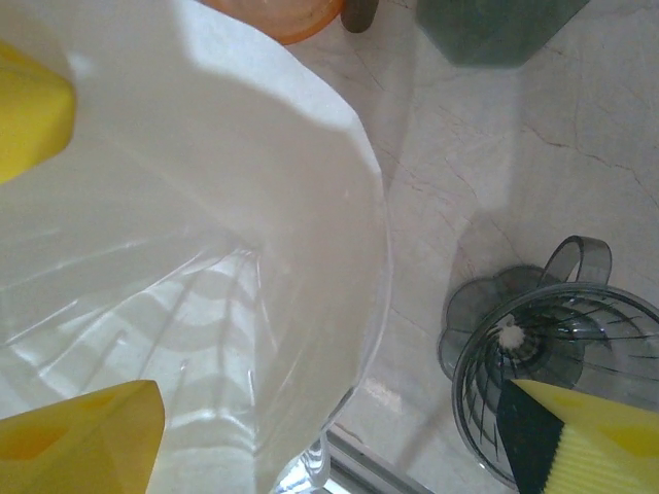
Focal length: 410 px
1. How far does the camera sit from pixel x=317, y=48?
about 25.6 cm
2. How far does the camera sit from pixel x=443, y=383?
about 27.3 cm
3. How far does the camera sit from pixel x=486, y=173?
about 25.3 cm
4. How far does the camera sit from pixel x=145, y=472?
about 8.6 cm
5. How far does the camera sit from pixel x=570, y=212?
about 25.0 cm
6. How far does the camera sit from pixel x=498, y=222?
about 25.6 cm
